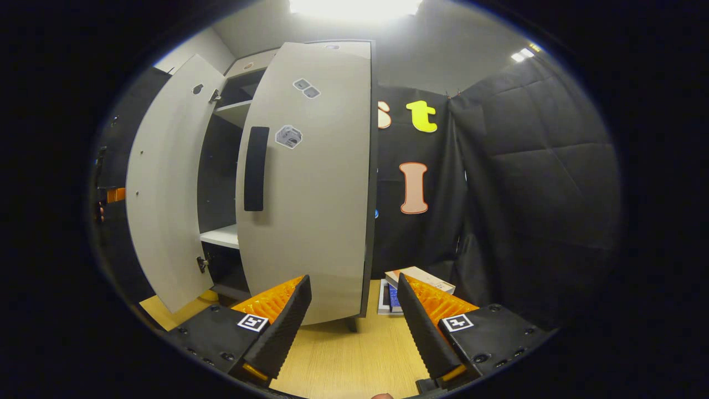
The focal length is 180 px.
The z-distance from the camera to the point at (395, 132) is 0.935 m.
The point at (455, 132) is more remote from the camera than the point at (497, 230) by 0.307 m.
The point at (397, 113) and the point at (497, 230) are 0.915 m apart.
From the lens, the point at (388, 90) is about 0.936 m away.
